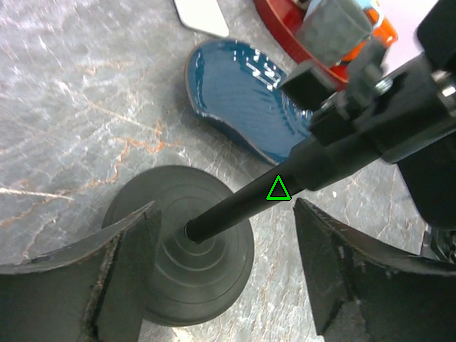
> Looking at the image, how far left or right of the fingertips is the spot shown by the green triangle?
right by 2.3 centimeters
